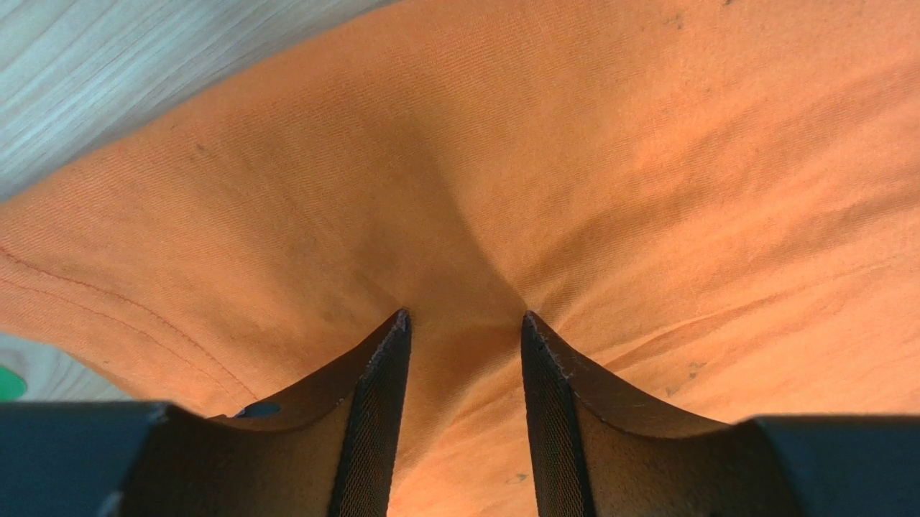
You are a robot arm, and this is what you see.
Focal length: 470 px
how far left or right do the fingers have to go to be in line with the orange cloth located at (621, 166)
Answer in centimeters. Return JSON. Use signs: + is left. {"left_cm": -4.3}
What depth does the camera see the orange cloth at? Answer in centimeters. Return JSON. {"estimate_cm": 12.7}
